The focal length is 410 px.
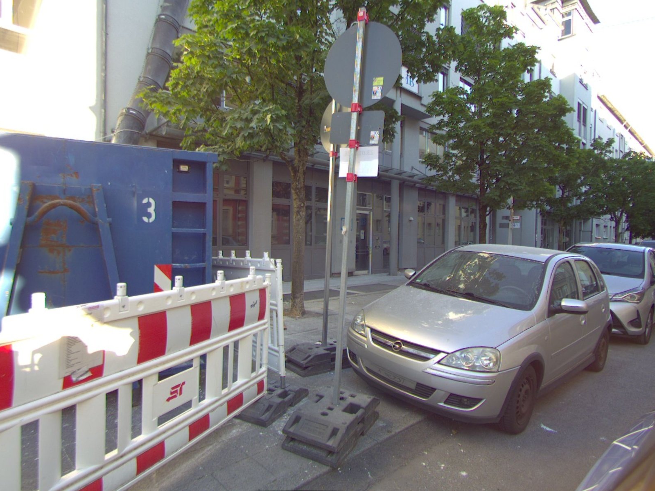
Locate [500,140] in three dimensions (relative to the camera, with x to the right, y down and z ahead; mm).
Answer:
(4966, -2915, 12010)

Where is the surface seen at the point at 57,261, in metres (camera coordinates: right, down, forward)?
(-2.09, 0.12, 3.01)

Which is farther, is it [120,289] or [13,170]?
[120,289]

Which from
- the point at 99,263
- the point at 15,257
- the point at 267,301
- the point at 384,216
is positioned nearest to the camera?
the point at 15,257

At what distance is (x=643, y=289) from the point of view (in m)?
6.49

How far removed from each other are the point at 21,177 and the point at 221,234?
305 inches

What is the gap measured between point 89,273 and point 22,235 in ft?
1.79

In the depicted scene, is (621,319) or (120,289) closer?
(120,289)

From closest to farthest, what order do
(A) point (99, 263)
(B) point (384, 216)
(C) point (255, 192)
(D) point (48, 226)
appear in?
1. (D) point (48, 226)
2. (A) point (99, 263)
3. (C) point (255, 192)
4. (B) point (384, 216)

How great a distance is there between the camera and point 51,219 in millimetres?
2966

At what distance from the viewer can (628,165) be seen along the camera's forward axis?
2809 centimetres

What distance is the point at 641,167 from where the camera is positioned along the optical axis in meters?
25.8

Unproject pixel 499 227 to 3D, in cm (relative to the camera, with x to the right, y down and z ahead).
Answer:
(1077, -109, 2638)

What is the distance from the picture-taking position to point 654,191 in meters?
25.4

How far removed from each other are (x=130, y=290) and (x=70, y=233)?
2.06 feet

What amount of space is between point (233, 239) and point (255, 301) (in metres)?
3.08

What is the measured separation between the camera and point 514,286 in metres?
4.03

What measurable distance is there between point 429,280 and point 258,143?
298 centimetres

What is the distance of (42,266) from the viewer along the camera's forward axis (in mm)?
2951

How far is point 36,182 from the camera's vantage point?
2827 millimetres

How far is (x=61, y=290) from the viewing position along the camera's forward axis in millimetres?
3022

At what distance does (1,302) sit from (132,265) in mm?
913

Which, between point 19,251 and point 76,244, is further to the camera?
point 76,244
